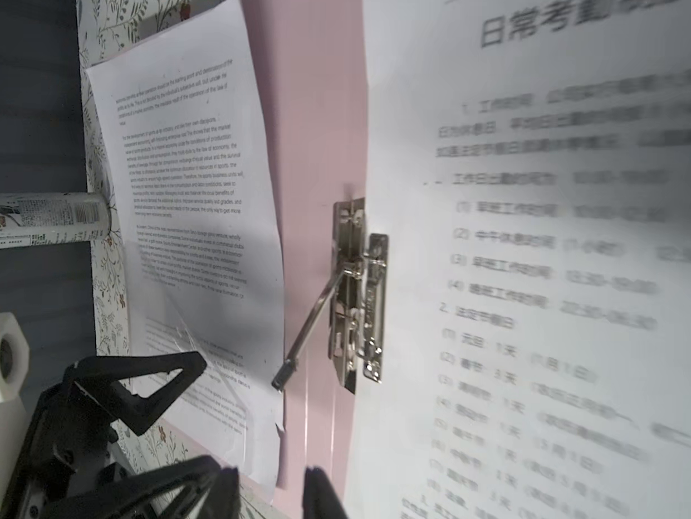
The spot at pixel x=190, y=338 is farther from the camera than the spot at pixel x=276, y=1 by 11.0 cm.
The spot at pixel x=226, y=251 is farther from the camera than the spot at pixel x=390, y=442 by 7.2 cm.
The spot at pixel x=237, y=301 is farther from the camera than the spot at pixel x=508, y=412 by 10.8 cm.
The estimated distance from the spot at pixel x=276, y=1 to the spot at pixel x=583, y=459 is 24.0 cm.
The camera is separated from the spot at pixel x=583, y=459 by 14.3 cm.
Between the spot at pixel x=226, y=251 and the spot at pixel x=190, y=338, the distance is 10.7 cm.
